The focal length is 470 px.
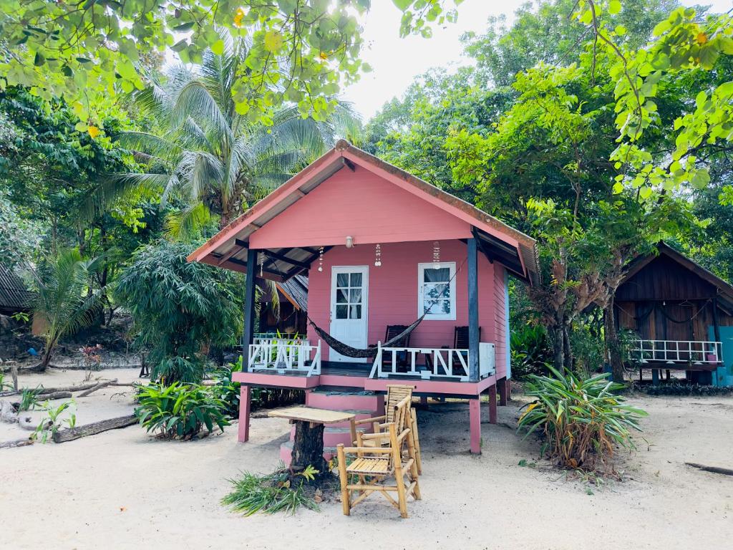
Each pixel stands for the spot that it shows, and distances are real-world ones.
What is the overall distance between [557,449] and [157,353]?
30.2 feet

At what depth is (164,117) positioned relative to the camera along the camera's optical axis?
12.8 metres

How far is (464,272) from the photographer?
9.57 m

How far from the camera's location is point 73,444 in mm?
7809

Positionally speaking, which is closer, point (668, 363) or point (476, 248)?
point (476, 248)

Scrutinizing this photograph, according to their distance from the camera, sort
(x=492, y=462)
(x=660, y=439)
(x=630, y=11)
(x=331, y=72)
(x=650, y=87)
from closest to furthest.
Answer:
1. (x=650, y=87)
2. (x=331, y=72)
3. (x=492, y=462)
4. (x=660, y=439)
5. (x=630, y=11)

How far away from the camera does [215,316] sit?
1171 centimetres

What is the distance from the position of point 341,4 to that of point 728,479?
7.12 meters

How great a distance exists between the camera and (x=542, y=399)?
22.0 ft

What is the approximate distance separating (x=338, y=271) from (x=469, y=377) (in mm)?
4325

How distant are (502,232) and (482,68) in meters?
16.7

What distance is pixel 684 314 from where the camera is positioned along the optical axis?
15.1 metres

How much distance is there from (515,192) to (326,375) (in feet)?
21.5

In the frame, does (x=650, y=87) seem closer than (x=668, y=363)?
Yes

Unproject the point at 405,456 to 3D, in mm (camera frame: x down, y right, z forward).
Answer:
(2394, 515, 6164)

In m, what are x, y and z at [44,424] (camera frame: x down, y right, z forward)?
(2.76, -5.95, 8.64)

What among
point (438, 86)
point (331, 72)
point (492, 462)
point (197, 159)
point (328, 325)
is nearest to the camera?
point (331, 72)

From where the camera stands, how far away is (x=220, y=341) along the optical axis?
1222cm

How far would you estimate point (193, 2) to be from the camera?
3.38 metres

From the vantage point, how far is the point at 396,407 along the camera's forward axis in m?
4.93

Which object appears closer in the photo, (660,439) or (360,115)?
(660,439)

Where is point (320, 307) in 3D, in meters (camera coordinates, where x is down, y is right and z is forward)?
(0.73, -1.04, 10.50)

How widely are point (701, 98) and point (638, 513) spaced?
4165 millimetres
